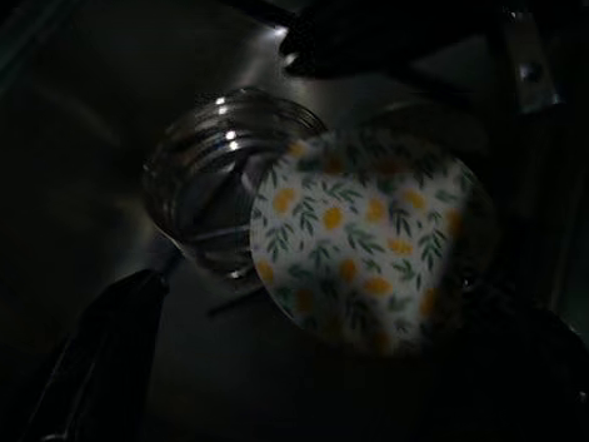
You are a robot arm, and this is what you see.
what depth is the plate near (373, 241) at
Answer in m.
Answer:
From the lens, the plate near (373, 241) is about 0.39 metres away.
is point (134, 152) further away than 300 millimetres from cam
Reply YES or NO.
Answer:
YES.
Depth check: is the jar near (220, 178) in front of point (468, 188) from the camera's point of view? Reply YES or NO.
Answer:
NO.
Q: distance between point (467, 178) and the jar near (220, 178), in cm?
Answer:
The 3D distance between point (467, 178) and the jar near (220, 178) comes to 22 centimetres.
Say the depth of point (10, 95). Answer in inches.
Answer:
Point (10, 95) has a depth from the camera of 14 inches.
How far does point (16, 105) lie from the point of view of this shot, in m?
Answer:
Point (16, 105) has a depth from the camera of 0.35 metres.
